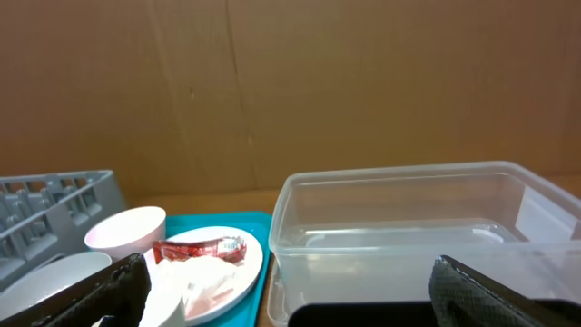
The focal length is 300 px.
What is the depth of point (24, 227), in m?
0.406
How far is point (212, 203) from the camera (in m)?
0.627
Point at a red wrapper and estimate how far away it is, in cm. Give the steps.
Location: (201, 250)
Edges: (152, 250), (246, 249)
Size in the image = √((246 − 152)² + (250 − 249)²) = 94 px
Real size ≈ 13.7 cm
Distance from the camera = focal length × real size / size in the image = 300 × 13.7 / 94 = 43.7 cm
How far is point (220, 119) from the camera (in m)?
0.612
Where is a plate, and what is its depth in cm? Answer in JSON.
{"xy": [245, 267], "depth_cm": 40.6}
